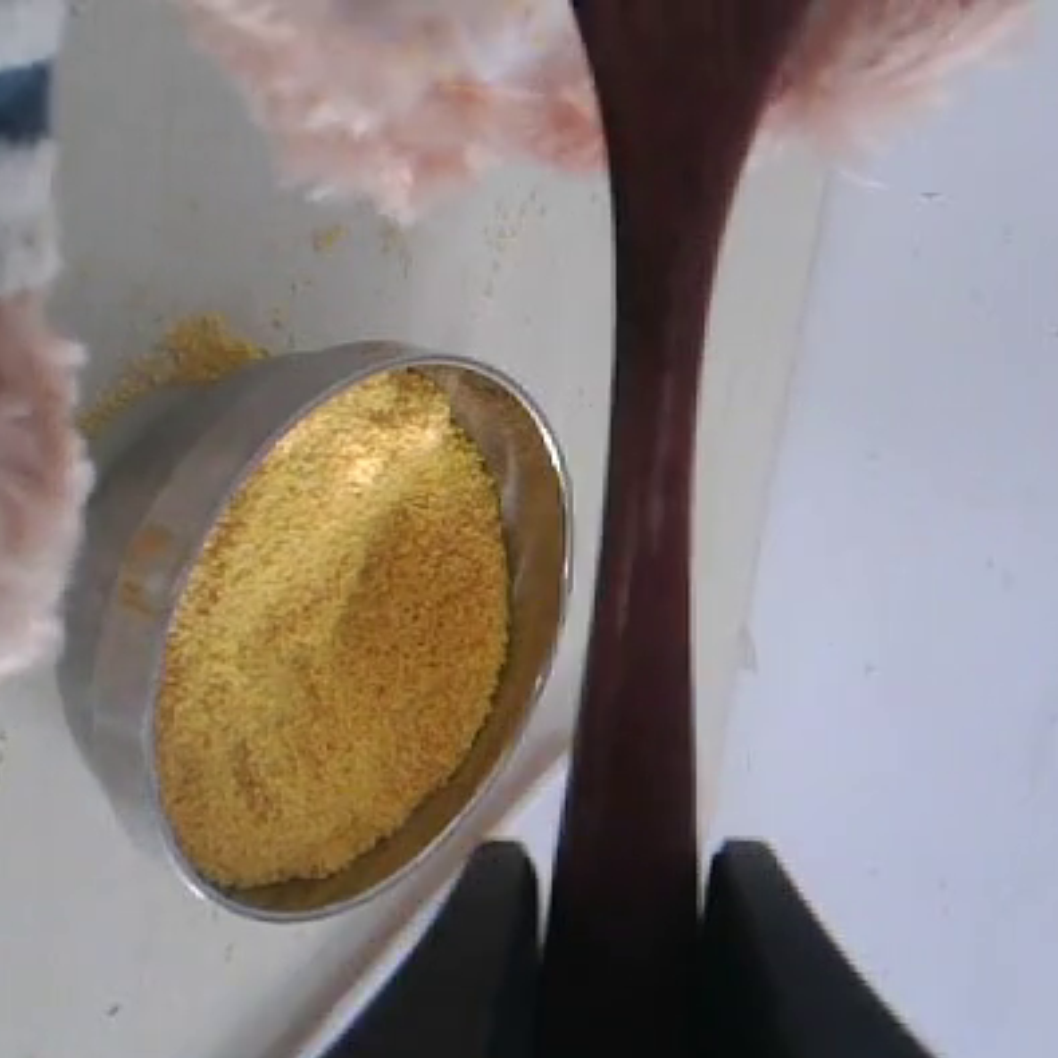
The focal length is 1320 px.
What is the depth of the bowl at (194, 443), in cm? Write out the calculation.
True size ≈ 13.3 cm
Edge pixels: (254, 914), (368, 345)
Size in the image = √((368 - 254)² + (914 - 345)²) = 580 px
Depth = focal length × true size / size in the image = 1320 × 13.3 / 580 = 30.3 cm
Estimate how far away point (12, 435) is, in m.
0.128
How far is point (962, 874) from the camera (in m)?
0.604
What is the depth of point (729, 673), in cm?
65.0
